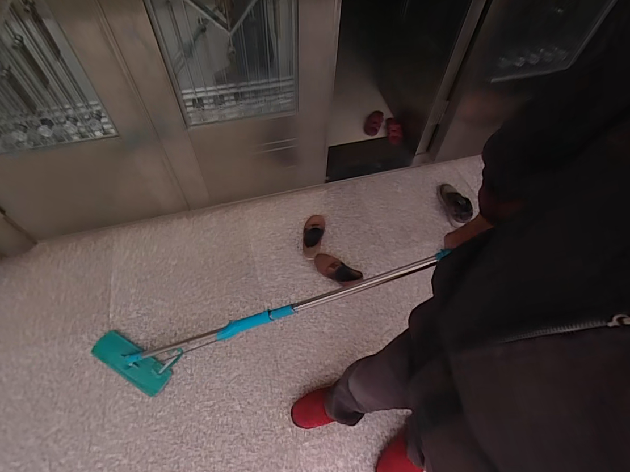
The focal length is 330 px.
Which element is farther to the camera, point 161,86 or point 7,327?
point 7,327

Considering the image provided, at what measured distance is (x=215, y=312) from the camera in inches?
51.23

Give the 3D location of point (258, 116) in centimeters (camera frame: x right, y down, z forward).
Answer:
(-22.0, -46.6, 127.6)

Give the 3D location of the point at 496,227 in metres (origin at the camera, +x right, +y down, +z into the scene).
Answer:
(0.326, -0.015, 0.594)

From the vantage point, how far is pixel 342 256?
1.472 meters

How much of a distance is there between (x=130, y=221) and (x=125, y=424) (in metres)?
0.829

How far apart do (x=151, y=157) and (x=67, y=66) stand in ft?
1.242

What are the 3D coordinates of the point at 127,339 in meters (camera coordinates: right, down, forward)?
(-0.691, 0.380, 1.211)

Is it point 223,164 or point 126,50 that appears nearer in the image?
point 126,50

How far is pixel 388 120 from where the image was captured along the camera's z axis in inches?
79.99

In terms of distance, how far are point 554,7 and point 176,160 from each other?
5.248ft

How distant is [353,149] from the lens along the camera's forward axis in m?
1.811

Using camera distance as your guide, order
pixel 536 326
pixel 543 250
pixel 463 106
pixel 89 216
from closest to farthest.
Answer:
pixel 536 326 → pixel 543 250 → pixel 89 216 → pixel 463 106

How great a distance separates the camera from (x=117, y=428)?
1.062 meters

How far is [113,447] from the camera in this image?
1.036 metres

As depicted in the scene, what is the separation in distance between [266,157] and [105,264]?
816 mm

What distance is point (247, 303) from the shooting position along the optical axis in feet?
4.326

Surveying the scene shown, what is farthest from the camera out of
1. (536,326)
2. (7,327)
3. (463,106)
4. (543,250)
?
(463,106)

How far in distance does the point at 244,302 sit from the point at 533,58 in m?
1.599

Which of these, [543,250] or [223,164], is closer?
[543,250]

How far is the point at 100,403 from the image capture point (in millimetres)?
1097

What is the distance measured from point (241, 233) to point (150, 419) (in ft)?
2.554

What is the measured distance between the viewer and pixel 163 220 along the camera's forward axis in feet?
4.935
